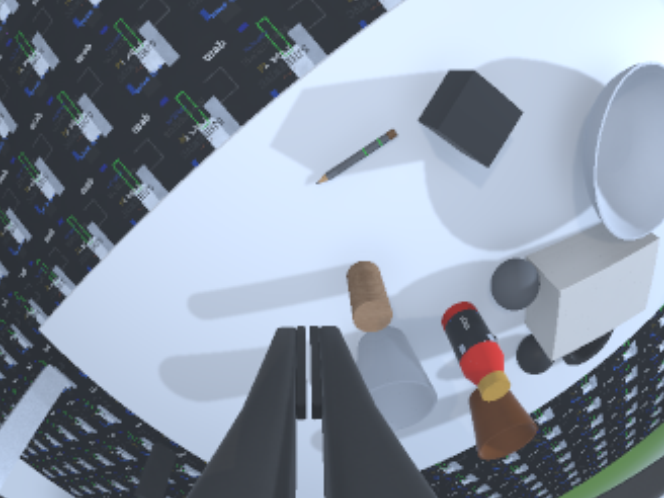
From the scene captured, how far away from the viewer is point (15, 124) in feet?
3.170

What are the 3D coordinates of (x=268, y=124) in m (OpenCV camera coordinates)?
(-0.056, -0.110, 0.301)

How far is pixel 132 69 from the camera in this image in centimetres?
93.8

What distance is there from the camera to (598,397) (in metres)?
1.943

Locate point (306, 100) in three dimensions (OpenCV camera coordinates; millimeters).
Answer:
(-21, -129, 293)

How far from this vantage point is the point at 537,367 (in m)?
0.394

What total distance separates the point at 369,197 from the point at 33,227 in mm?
1563

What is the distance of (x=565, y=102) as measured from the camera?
30.1cm

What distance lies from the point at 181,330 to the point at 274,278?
0.144 m

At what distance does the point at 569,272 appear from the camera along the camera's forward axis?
1.070ft

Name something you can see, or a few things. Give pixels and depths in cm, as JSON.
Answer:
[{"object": "bowl", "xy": [638, 148], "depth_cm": 31.9}, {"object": "cylinder", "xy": [369, 298], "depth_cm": 30.9}, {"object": "cube", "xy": [470, 116], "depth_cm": 25.2}, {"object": "ball", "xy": [515, 284], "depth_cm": 33.7}, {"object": "bottle", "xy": [476, 351], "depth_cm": 33.2}, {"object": "pencil", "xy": [359, 156], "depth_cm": 31.1}]

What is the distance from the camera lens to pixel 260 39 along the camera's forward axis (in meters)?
0.935

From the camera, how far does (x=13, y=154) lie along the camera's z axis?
3.351ft
